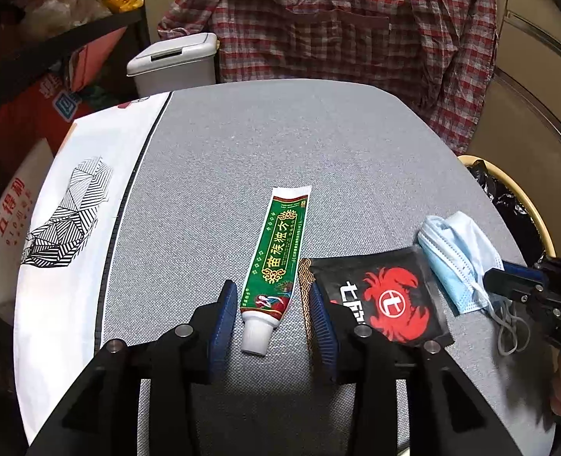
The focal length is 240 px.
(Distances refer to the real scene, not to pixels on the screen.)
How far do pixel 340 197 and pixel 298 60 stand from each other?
2.152ft

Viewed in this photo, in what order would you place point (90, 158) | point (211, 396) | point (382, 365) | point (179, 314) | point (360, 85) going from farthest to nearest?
point (360, 85) → point (90, 158) → point (179, 314) → point (211, 396) → point (382, 365)

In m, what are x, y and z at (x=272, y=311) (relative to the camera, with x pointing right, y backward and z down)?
(-0.004, -0.118, 0.043)

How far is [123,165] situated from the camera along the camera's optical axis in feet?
0.59

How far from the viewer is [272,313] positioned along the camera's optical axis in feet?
0.39

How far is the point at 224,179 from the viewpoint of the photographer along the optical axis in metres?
0.18

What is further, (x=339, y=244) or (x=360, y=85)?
(x=360, y=85)

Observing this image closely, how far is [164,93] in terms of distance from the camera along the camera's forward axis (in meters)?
0.27

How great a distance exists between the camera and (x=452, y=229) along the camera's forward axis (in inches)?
5.31

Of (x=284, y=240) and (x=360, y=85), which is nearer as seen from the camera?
(x=284, y=240)

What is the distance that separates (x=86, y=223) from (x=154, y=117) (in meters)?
0.16

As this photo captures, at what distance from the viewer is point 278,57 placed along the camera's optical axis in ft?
1.95

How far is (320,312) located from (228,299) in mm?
42

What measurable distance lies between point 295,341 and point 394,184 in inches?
5.97

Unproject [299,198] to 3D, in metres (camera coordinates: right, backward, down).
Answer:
(0.014, -0.171, -0.021)

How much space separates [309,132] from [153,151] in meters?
0.15

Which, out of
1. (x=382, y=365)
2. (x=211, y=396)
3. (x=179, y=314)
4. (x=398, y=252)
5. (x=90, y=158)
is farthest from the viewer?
(x=90, y=158)

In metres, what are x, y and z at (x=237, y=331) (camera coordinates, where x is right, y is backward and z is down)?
(-0.023, -0.116, 0.055)

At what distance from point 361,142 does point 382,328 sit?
0.18 meters

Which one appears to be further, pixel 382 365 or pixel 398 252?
pixel 398 252

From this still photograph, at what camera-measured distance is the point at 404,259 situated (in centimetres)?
14.0

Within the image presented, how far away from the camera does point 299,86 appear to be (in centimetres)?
29.0

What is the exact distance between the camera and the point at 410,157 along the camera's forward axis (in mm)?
215
